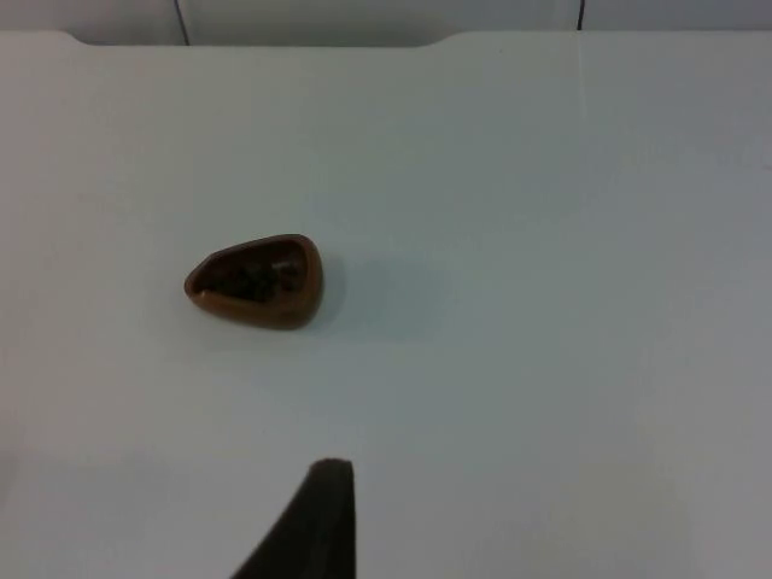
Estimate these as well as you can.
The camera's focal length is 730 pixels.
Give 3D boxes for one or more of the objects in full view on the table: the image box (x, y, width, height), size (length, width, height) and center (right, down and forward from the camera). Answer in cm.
- brown wooden bowl: [185, 234, 137, 95]; [9.1, 6.5, 2.8]; [-8.9, -0.1, 50.4] cm

